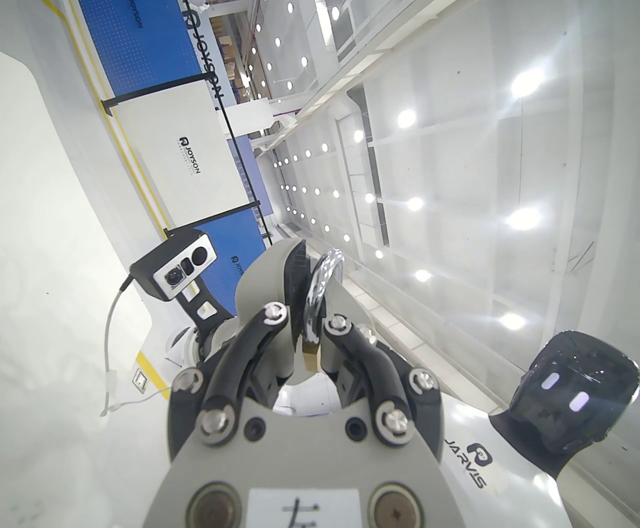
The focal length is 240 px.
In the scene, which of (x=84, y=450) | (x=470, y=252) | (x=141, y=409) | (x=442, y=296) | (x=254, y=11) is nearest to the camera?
(x=84, y=450)

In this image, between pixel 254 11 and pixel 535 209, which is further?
pixel 254 11

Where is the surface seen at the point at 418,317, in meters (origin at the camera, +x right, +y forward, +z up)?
(3.933, 8.733, -1.927)

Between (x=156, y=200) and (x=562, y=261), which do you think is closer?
(x=156, y=200)

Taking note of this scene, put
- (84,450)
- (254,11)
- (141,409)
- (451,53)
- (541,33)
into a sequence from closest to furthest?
(84,450)
(141,409)
(541,33)
(451,53)
(254,11)

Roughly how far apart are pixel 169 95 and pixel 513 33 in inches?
239.14

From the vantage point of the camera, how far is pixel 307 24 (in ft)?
25.749

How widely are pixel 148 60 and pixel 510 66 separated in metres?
6.143

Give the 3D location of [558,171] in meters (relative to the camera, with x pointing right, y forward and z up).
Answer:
(4.659, 4.146, 1.754)

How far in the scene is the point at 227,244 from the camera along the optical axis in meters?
3.385

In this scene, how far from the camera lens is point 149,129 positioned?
2629 mm

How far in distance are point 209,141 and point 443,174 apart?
5.942m

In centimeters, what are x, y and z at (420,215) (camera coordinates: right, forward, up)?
(336.9, 731.1, 151.4)

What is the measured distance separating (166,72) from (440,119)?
607.1 centimetres

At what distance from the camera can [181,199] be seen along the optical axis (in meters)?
2.988

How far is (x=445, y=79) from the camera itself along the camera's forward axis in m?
5.378

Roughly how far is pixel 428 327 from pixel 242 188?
26.396 ft

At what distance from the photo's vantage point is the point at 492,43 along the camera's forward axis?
4.283 m

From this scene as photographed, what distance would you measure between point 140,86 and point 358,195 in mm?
7971

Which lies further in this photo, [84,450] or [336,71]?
[336,71]

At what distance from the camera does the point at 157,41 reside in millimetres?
2375

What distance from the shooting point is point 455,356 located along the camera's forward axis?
7864 mm

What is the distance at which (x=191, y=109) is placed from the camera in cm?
266.8
